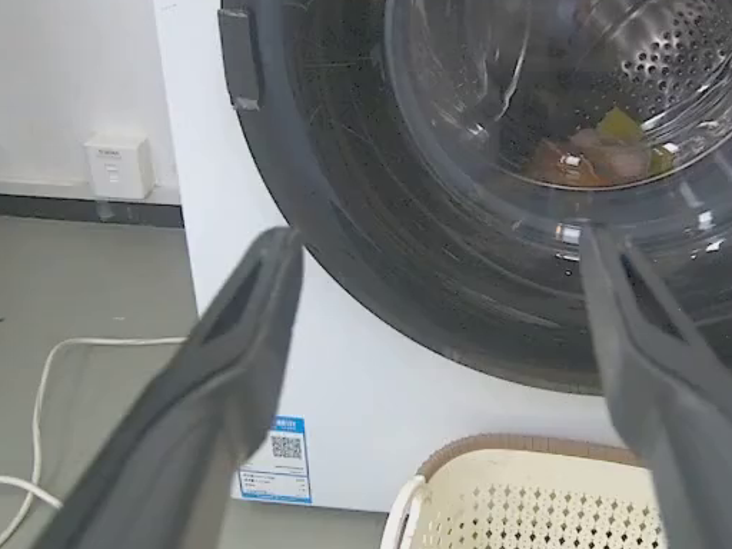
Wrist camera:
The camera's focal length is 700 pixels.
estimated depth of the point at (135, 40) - 107 cm
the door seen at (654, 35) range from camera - 44 cm
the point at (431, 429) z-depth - 62 cm
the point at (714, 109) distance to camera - 45 cm
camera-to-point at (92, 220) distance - 128 cm
